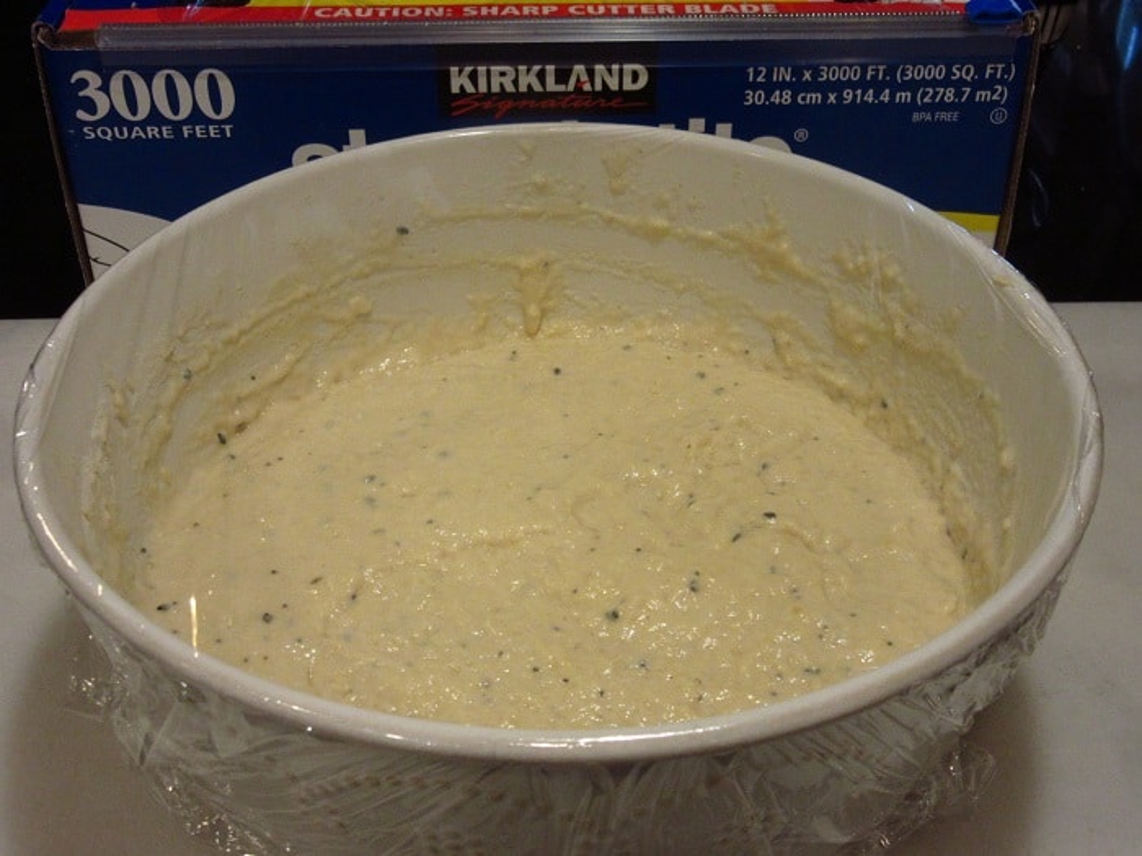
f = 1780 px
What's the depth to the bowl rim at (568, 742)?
0.396 m

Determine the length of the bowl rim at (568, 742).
0.244 m

